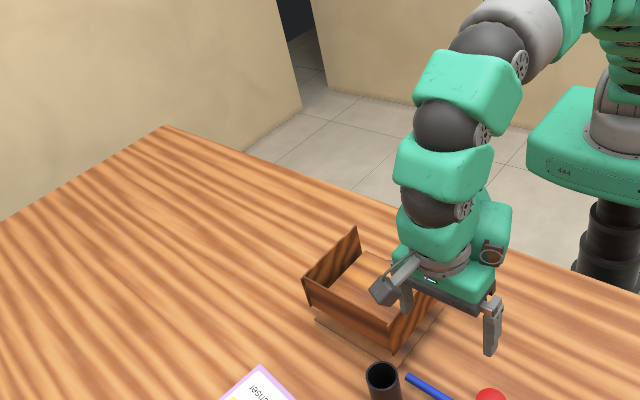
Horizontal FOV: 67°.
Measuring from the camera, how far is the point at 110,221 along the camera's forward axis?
1.336 m

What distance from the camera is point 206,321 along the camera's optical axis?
0.979 meters

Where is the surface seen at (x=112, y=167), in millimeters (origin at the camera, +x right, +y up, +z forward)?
(-683, 107, 1584)

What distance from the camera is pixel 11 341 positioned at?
1048mm

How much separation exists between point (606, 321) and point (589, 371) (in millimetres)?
105

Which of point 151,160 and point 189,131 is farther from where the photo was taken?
point 189,131

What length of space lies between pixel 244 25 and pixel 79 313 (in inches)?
85.96

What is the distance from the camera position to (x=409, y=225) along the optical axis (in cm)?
50.3

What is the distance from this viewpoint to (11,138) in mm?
2113

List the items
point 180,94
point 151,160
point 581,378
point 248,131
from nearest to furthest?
point 581,378 < point 151,160 < point 180,94 < point 248,131

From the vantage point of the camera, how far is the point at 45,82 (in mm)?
2148

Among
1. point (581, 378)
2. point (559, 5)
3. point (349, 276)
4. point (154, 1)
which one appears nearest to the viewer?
point (559, 5)

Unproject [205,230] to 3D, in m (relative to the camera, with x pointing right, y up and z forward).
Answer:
(-0.289, -0.077, 1.216)

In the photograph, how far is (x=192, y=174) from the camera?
1.444m

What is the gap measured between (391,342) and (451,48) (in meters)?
0.468

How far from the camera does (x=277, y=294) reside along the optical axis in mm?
997

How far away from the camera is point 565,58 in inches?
90.76

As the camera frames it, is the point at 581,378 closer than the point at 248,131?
Yes

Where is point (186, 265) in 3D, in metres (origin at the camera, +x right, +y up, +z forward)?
(-0.312, -0.153, 1.126)

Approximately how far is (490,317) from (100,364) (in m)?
0.772

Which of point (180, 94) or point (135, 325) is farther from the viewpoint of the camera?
point (180, 94)

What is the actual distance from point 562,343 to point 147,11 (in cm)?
235.0

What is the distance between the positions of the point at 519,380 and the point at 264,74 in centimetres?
263.0
